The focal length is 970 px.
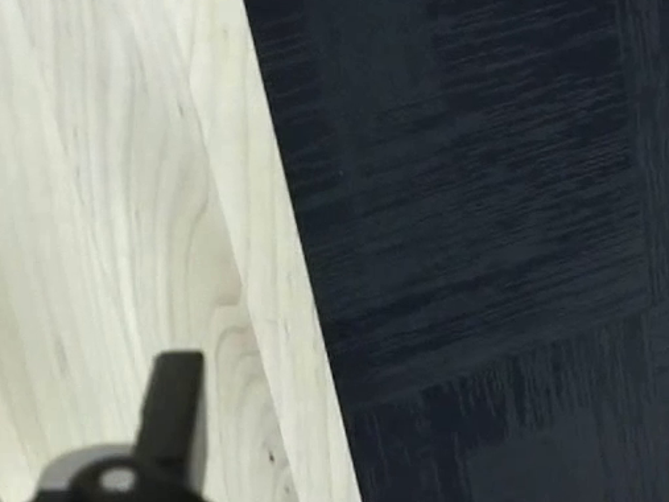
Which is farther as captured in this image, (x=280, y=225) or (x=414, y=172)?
(x=414, y=172)

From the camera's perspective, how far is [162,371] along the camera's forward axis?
144 mm

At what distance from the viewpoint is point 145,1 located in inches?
11.61

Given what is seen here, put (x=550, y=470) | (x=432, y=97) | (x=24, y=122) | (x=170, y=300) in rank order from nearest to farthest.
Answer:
(x=24, y=122), (x=170, y=300), (x=432, y=97), (x=550, y=470)

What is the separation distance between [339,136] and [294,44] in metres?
0.129

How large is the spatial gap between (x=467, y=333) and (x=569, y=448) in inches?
10.56

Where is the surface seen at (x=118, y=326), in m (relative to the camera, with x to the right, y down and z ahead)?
(-0.071, 0.025, 0.315)

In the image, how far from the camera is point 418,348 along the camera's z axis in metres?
1.346

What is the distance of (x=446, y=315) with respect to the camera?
1.349m

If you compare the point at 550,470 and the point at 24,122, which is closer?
the point at 24,122

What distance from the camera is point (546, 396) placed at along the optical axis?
1436 mm

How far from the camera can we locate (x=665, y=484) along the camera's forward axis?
5.079ft

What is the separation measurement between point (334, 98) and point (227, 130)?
92.4 cm

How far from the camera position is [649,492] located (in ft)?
5.055

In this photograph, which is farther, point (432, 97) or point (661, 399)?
point (661, 399)

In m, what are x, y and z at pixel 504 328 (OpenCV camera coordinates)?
(0.240, 0.110, 1.385)

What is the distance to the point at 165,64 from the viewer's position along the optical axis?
301mm

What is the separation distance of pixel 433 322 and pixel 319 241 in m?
0.209

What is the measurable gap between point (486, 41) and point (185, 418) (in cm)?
120.3

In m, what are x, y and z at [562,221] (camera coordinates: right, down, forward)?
(0.318, -0.041, 1.377)

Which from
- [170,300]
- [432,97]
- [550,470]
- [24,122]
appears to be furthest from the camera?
[550,470]

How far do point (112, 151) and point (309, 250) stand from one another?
3.142 feet

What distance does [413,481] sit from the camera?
139.5cm
